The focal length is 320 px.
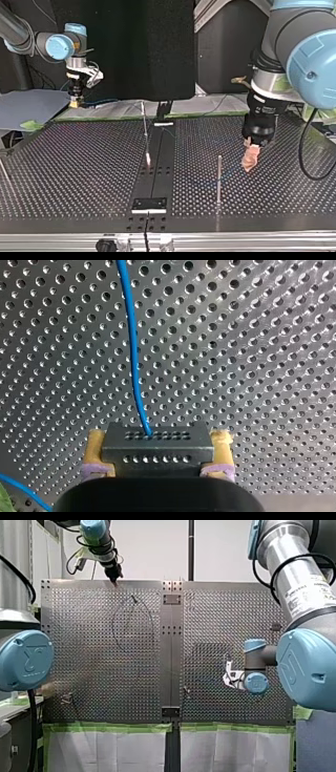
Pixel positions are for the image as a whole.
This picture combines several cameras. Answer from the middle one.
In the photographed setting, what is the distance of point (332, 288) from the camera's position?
286mm

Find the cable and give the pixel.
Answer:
[133, 350]

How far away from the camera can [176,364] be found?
349 mm

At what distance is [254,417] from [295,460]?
100 mm

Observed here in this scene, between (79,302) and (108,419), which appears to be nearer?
(79,302)

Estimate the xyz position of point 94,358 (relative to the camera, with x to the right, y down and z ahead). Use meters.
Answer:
(-0.081, -0.031, 0.347)

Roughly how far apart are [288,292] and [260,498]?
31.6cm

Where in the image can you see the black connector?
[156,450]

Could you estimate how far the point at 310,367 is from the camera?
0.336m

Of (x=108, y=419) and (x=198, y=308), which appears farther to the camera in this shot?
(x=108, y=419)

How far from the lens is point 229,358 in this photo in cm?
33.7

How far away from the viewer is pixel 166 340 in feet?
1.093

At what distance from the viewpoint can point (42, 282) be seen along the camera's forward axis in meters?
0.303

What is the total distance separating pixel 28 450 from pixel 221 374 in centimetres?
29.1

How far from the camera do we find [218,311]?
12.04 inches

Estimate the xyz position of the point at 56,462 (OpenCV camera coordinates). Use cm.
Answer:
(-16.1, 11.0, 44.8)

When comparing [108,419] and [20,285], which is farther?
[108,419]

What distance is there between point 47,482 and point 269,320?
15.35 inches

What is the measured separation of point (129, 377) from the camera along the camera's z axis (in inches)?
14.11
